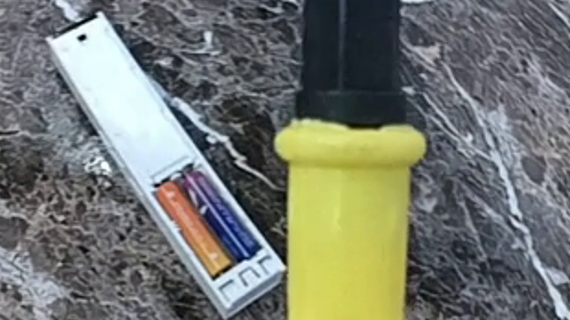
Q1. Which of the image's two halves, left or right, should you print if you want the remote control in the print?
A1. left

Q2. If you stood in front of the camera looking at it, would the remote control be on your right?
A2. yes

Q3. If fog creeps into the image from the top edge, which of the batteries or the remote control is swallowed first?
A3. the remote control

